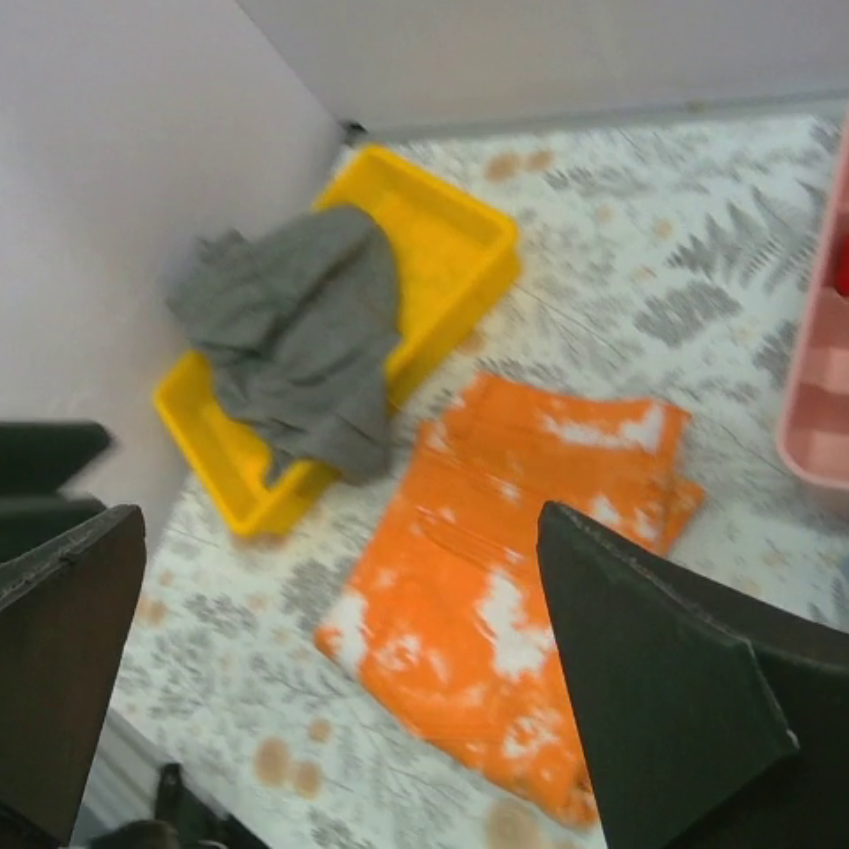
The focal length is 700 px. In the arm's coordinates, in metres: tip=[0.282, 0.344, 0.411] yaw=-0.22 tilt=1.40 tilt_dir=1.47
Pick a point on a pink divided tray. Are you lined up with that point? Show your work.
Pink divided tray: pixel (848, 414)
Going straight down, the gripper lands at: (690, 706)
Error right in the picture ≈ 0.130 m
Error up in the picture ≈ 0.157 m
Picture right, in the arm's axes = (cos(yaw), sin(yaw)) = (cos(-0.22), sin(-0.22)) = (0.976, -0.218)
Picture up, in the arm's axes = (-sin(yaw), cos(yaw)) = (0.218, 0.976)
Move = error right × picture right + error up × picture up = 0.130 × (0.976, -0.218) + 0.157 × (0.218, 0.976) = (0.161, 0.125) m
Goal = tip + move = (0.282, 0.344) + (0.161, 0.125) = (0.443, 0.469) m
Length of the move = √(0.161² + 0.125²) = 0.204 m
Lined up (within 0.02 m)? 0.204 ≥ 0.02, so no
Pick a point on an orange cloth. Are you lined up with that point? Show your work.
Orange cloth: pixel (439, 619)
Going straight down, the gripper lands at: (690, 706)
Error right in the picture ≈ -0.158 m
Error up in the picture ≈ 0.068 m
Picture right, in the arm's axes = (cos(yaw), sin(yaw)) = (cos(-0.22), sin(-0.22)) = (0.976, -0.218)
Picture up, in the arm's axes = (-sin(yaw), cos(yaw)) = (0.218, 0.976)
Move = error right × picture right + error up × picture up = -0.158 × (0.976, -0.218) + 0.068 × (0.218, 0.976) = (-0.139, 0.101) m
Goal = tip + move = (0.282, 0.344) + (-0.139, 0.101) = (0.143, 0.445) m
Length of the move = √((-0.139)² + 0.101²) = 0.172 m
Lined up (within 0.02 m)? 0.172 ≥ 0.02, so no
